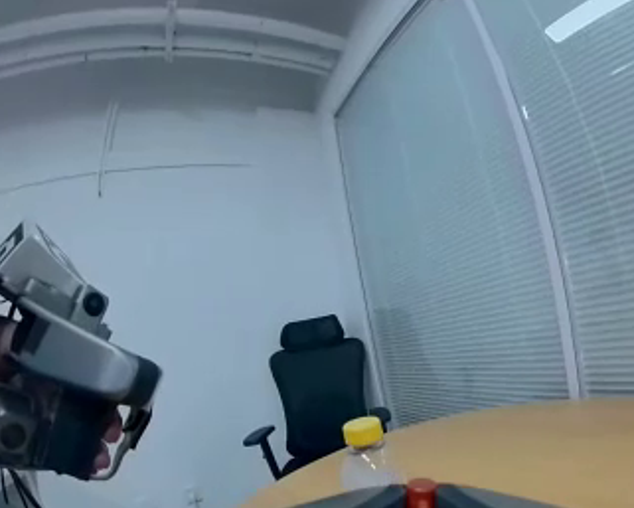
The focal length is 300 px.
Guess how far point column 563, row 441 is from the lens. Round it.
1 ft.
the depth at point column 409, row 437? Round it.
2 ft.
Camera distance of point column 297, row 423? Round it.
5 ft.
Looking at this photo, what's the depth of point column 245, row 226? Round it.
6 ft.
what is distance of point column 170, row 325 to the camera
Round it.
5 ft.
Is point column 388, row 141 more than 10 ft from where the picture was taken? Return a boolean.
False
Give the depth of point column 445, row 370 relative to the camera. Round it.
3 ft.
